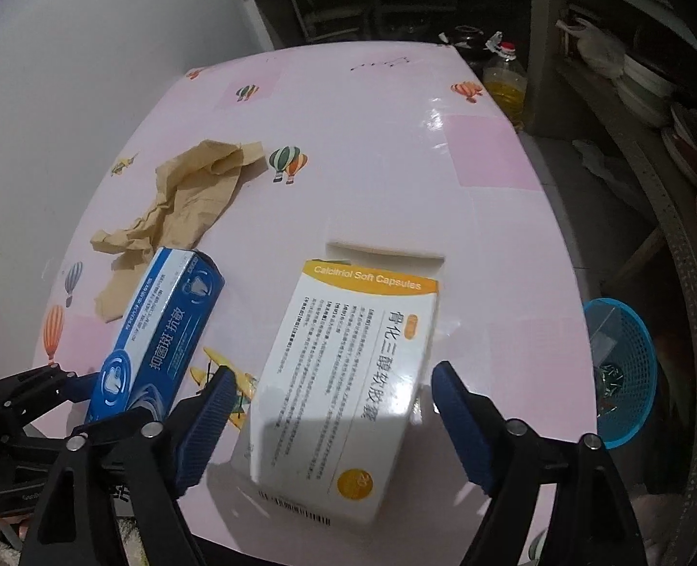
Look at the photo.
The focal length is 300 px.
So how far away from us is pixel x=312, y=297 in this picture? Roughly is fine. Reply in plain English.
0.14 m.
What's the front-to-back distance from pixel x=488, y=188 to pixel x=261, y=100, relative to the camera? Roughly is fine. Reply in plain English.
About 0.12 m.
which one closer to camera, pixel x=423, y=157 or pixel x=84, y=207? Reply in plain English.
I'd say pixel x=423, y=157.
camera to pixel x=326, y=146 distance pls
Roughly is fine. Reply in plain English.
Maybe 0.24 m.
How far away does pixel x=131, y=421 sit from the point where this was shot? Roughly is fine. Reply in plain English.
Roughly 0.12 m.
